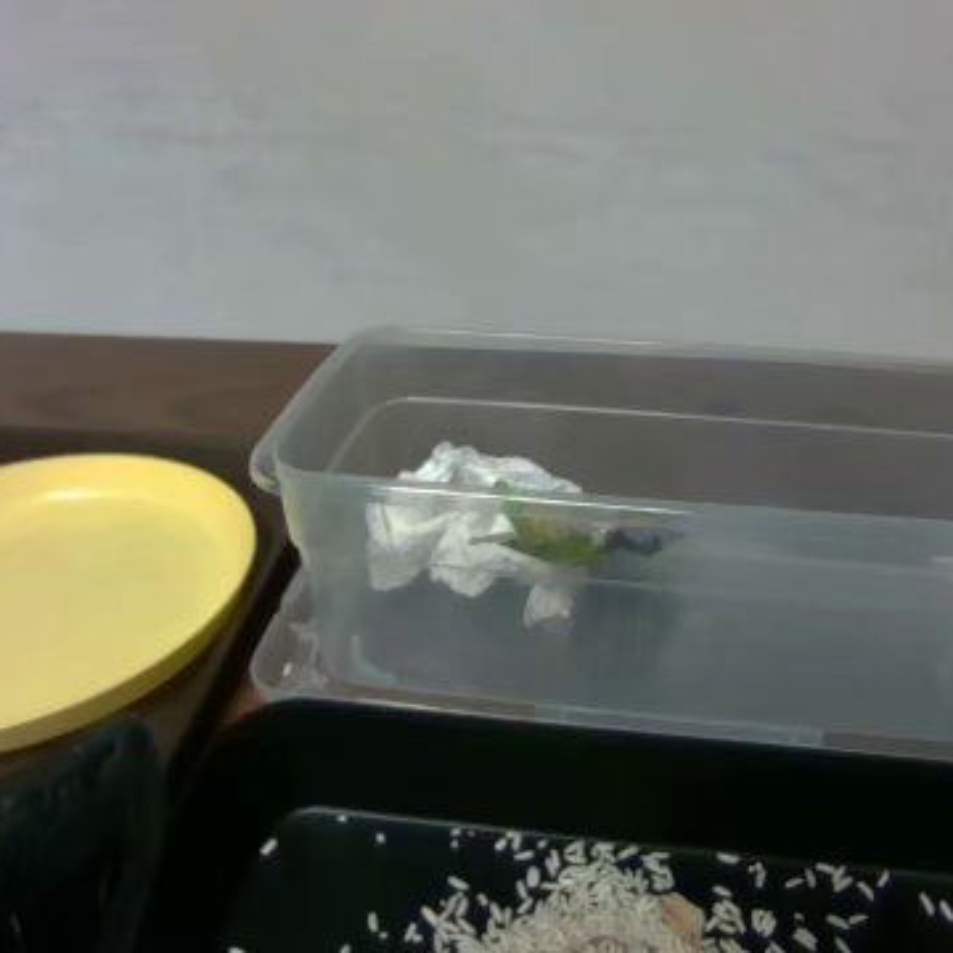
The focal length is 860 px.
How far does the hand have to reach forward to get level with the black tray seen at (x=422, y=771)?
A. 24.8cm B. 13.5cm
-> B
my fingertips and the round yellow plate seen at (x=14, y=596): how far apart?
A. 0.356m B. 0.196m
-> A
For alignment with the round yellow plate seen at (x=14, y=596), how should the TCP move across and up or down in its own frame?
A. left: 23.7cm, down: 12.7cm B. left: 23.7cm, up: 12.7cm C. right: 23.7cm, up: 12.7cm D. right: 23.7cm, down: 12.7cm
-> A
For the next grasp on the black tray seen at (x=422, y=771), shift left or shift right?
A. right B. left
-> B
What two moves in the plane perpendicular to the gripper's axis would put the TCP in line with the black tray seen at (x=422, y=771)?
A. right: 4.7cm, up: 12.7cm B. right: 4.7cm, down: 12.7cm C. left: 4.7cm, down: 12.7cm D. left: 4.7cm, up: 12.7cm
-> C
